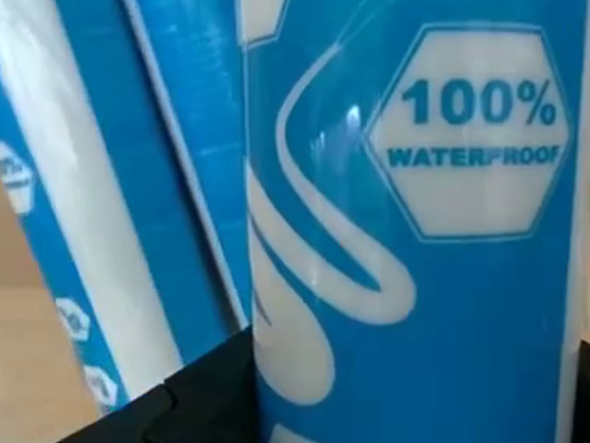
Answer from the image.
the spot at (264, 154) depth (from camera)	68 mm.
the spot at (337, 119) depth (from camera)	61 mm.
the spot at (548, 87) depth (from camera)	59 mm.
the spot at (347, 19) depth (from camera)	59 mm.
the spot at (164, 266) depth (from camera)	161 mm.
